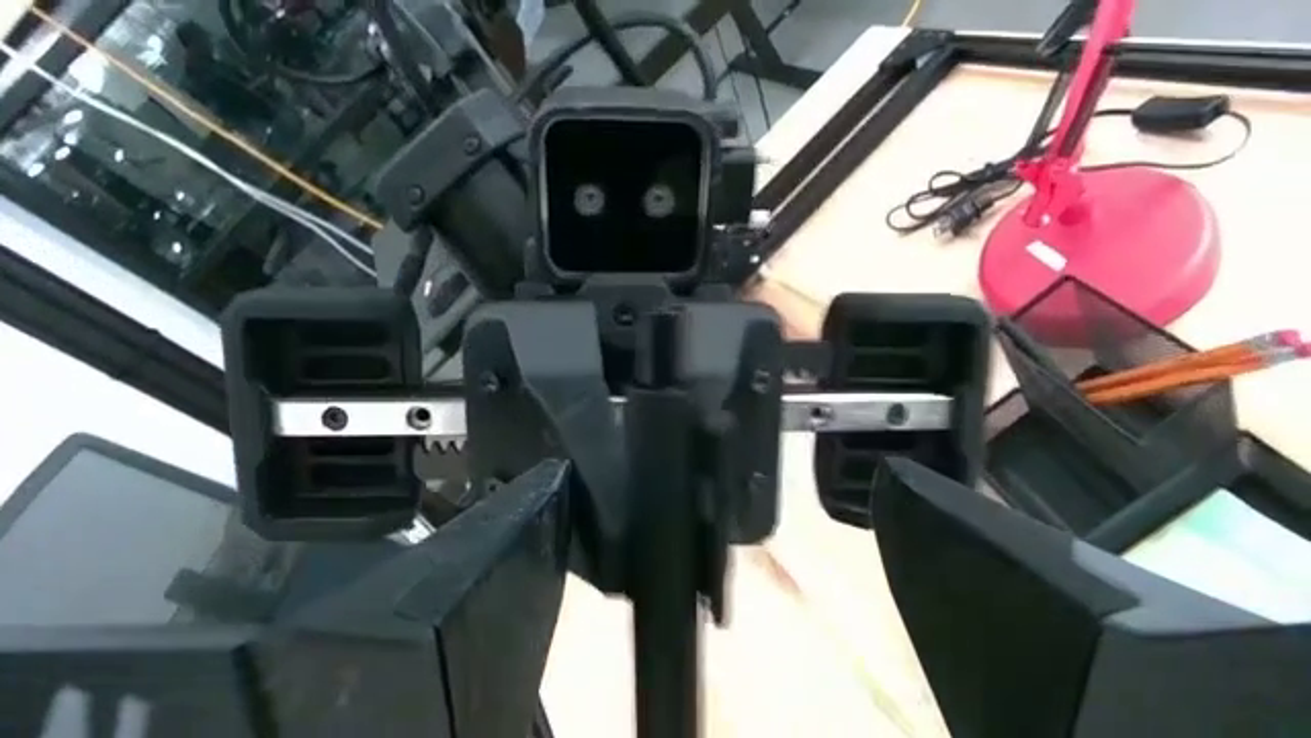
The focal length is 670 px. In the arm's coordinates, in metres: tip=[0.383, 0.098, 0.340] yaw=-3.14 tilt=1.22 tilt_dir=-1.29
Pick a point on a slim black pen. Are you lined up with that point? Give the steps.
Slim black pen: pixel (656, 472)
Spot straight below the gripper: (731, 482)
Error right in the picture ≈ -0.009 m
Error up in the picture ≈ 0.001 m
Picture right, in the arm's axes = (cos(yaw), sin(yaw)) = (cos(-3.14), sin(-3.14)) = (-1.000, -0.002)
Picture up, in the arm's axes = (-sin(yaw), cos(yaw)) = (0.002, -1.000)
Move = error right * picture right + error up * picture up = -0.009 * (-1.000, -0.002) + 0.001 * (0.002, -1.000) = (0.009, -0.001) m
Goal = tip + move = (0.383, 0.098) + (0.009, -0.001) = (0.392, 0.097) m
Distance to move = sqrt(0.009^2 + (-0.001)^2) = 0.009 m
Lined up (within 0.02 m)? 0.009 < 0.02, so yes
